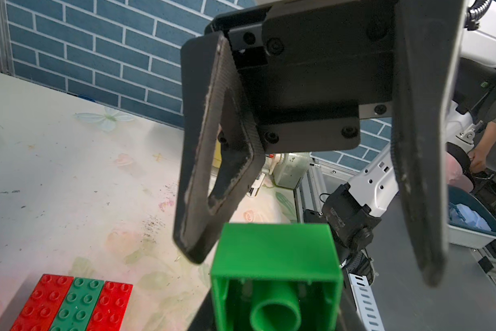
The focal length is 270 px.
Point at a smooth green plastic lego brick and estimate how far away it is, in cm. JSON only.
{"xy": [68, 326], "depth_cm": 28.2}
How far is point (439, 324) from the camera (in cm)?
49.6
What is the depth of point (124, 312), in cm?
31.0
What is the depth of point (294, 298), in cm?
6.9
